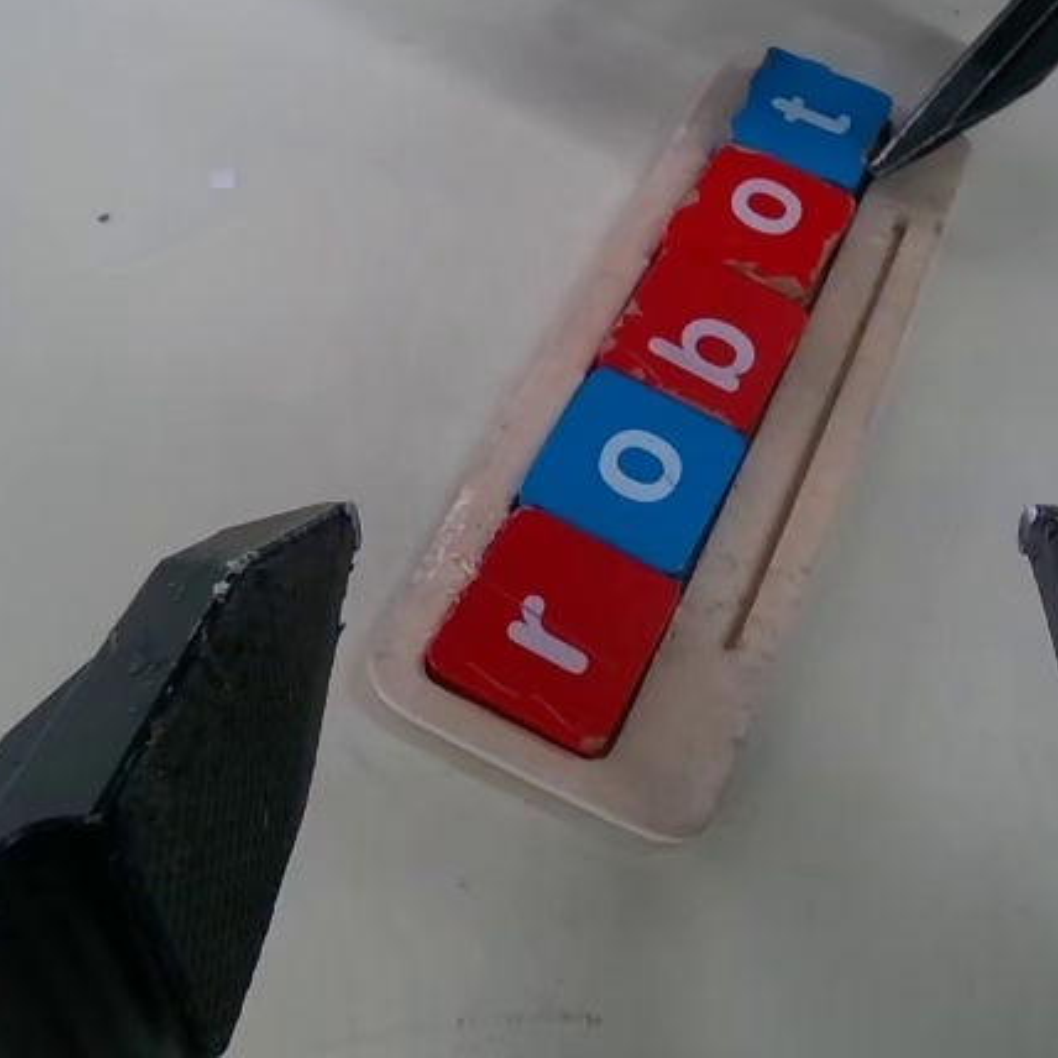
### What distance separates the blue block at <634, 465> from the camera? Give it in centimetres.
It's about 17.2 cm away.

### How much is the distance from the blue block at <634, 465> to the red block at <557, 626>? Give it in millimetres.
Around 32 mm, point to point.

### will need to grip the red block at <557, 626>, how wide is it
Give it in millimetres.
About 31 mm across.

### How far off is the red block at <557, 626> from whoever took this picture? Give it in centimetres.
Maybe 15.7 cm.

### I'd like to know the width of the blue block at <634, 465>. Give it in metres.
I'd put it at 0.032 m.

